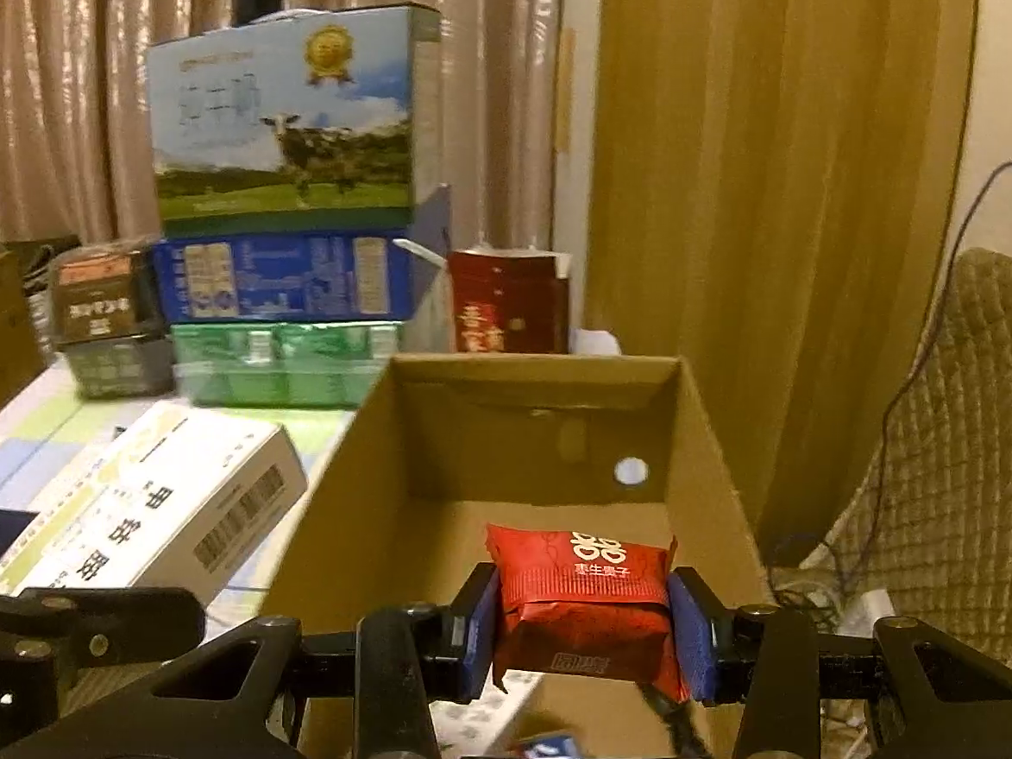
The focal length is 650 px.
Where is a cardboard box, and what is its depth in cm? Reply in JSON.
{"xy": [455, 446], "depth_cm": 47.0}
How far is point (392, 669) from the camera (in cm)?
7.7
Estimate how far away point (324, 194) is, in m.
0.501
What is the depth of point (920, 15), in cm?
60.4
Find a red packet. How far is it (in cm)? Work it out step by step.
Position in the image: (584, 603)
Edges: (582, 674), (592, 535)
Apparent size = √((592 - 582)² + (674 - 535)²) = 139 px
True size ≈ 2.9 cm
Depth = focal length · true size / apparent size = 650 · 2.9 / 139 = 13.6 cm
